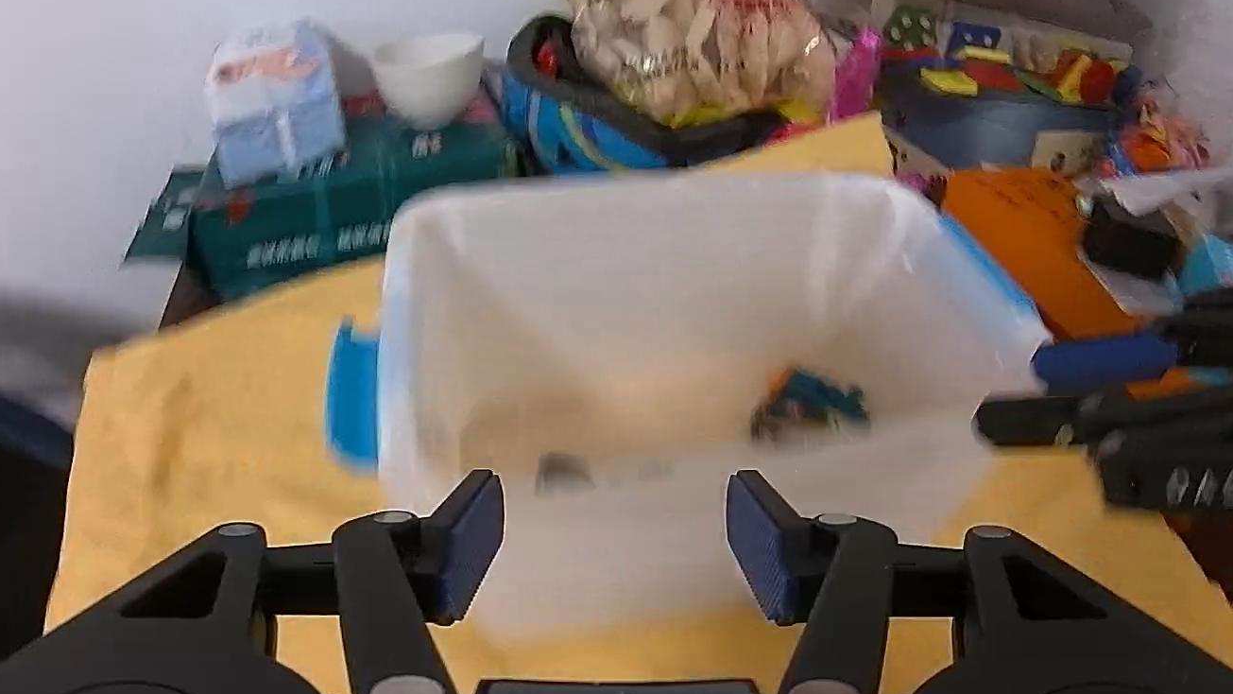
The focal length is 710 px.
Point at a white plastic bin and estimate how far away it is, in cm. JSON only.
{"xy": [606, 322], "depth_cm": 38.6}
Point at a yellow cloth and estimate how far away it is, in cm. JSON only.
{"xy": [201, 421], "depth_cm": 36.1}
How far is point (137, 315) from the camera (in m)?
0.686
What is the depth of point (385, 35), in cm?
61.0
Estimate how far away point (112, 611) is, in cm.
6.1
